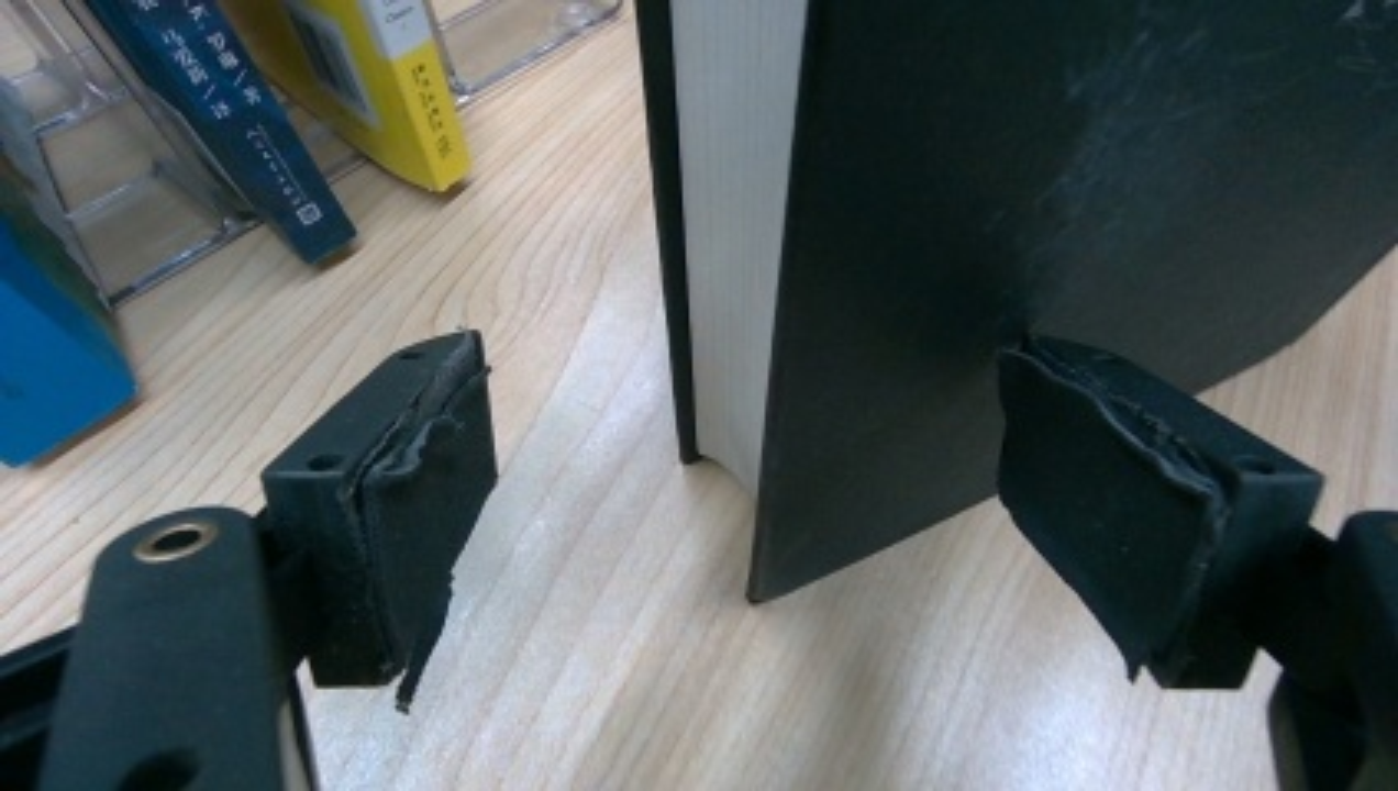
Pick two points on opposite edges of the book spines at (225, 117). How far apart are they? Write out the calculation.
Actual span ≈ 1.9 cm
Opposite edges: (200, 136), (266, 87)
Span in pixels = sqrt((266 - 200)^2 + (136 - 87)^2) = 82 px
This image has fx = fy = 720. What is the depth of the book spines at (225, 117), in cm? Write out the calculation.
Depth = focal length * actual span / span in pixels = 720 * 1.9 / 82 = 16.7 cm
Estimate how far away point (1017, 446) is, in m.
0.089
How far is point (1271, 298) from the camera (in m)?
0.133
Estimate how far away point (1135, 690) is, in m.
0.124
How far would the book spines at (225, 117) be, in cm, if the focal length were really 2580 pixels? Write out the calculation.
Depth = focal length * actual span / span in pixels = 2580 * 1.9 / 82 = 59.8 cm
